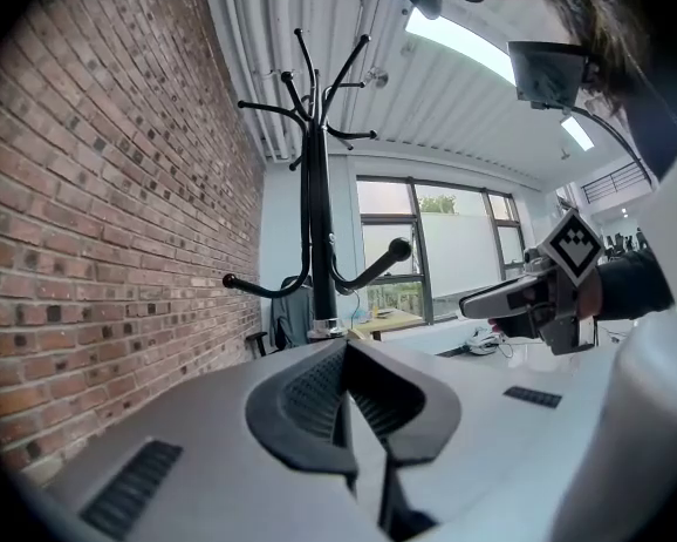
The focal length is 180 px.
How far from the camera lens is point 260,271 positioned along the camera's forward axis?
1.83 m

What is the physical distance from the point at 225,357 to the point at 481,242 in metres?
3.73

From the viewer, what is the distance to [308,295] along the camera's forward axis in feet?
5.30

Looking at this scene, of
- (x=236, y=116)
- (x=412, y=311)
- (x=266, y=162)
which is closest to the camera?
(x=236, y=116)

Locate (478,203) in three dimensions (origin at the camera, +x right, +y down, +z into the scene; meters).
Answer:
(2.613, -1.224, 2.603)

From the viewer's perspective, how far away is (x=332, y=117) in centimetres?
162.5

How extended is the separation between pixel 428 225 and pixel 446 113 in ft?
5.13

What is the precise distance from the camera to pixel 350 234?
6.479ft

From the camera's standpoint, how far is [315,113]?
0.29 m

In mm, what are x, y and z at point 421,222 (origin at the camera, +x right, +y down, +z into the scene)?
(1208, -703, 2360)

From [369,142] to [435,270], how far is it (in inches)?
79.13

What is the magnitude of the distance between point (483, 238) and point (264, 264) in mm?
3456

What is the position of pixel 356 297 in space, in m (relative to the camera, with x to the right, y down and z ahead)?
(0.198, 0.291, 1.921)

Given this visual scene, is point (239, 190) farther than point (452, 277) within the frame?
No

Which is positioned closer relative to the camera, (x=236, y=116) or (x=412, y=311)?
(x=236, y=116)

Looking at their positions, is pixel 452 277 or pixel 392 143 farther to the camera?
pixel 452 277

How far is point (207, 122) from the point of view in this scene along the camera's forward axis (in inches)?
27.05

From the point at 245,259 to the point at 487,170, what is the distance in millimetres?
3856

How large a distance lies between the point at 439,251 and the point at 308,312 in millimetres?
2064

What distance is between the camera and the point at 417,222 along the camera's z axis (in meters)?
2.36

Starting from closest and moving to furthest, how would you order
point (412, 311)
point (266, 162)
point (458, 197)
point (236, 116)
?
point (236, 116), point (266, 162), point (412, 311), point (458, 197)

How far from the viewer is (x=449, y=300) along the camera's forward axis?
2.35 metres

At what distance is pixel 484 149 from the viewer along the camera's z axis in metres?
1.94
